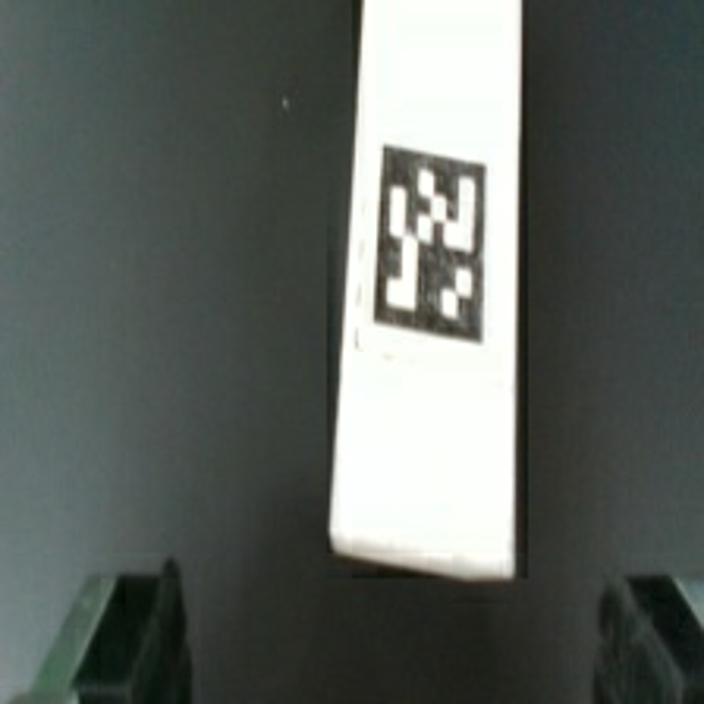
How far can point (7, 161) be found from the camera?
0.405 ft

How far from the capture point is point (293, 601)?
111 millimetres

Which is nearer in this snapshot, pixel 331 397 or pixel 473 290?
pixel 473 290

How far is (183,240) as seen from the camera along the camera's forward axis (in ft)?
0.40

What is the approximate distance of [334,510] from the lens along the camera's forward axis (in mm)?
85

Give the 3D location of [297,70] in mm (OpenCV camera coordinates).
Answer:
(-16, -41, 130)

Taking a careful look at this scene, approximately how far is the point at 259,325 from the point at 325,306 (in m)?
0.02

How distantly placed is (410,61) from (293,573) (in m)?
0.07

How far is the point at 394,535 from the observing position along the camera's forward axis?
85 mm

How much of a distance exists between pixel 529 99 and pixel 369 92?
0.181 ft

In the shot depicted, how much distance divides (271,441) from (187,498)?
20 mm

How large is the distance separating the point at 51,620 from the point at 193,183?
64 millimetres

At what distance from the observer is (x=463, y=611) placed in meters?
0.11

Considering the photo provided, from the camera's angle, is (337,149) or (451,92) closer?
(451,92)

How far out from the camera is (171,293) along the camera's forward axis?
4.72 inches

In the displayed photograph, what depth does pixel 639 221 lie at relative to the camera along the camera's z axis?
0.13m

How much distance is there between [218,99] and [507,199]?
7.5 centimetres

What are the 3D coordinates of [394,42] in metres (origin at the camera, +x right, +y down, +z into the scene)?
(0.007, -0.034, 0.099)

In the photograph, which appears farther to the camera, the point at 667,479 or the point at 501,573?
the point at 667,479

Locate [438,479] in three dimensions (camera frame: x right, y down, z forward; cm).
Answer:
(1.4, 1.3, 8.6)

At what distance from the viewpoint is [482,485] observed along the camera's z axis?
8.6 cm
